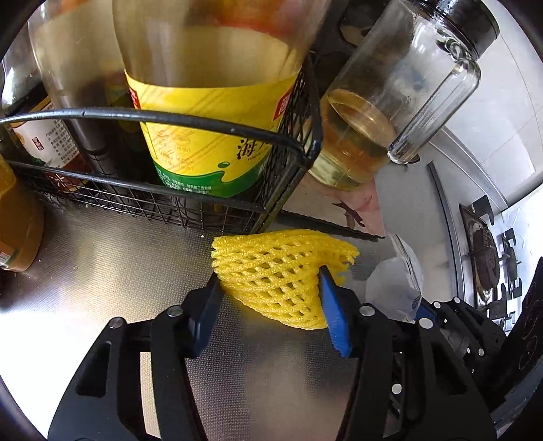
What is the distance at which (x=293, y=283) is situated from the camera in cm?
10.5

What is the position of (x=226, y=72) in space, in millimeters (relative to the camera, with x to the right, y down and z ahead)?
(-12, -39, 45)

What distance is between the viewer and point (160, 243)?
0.405 feet

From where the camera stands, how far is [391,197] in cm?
20.8

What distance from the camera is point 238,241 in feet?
0.36

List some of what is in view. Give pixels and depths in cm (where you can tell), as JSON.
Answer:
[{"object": "sauce bottle", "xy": [210, 101], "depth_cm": 4.9}, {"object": "wire basket", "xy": [299, 142]}, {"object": "yellow foam net", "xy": [278, 271]}]

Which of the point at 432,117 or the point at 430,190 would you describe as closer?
the point at 432,117

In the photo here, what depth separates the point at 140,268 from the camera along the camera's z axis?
11.3 centimetres

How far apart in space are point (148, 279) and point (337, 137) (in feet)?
0.52

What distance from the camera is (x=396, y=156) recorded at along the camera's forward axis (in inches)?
3.52

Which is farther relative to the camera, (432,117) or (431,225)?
(431,225)

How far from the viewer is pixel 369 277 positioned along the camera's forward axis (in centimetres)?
13.3

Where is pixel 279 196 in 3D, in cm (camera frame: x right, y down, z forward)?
(0.3, -0.8, 8.0)

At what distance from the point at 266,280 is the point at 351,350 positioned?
0.06 m

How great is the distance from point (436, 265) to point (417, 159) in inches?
5.99

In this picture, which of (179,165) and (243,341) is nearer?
(179,165)

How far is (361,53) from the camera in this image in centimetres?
9.1

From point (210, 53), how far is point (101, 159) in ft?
0.29
